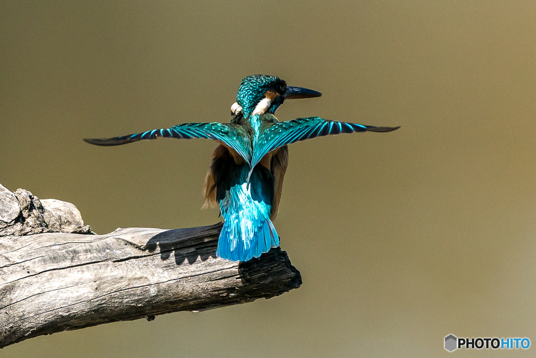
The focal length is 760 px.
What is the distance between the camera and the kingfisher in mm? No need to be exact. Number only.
525
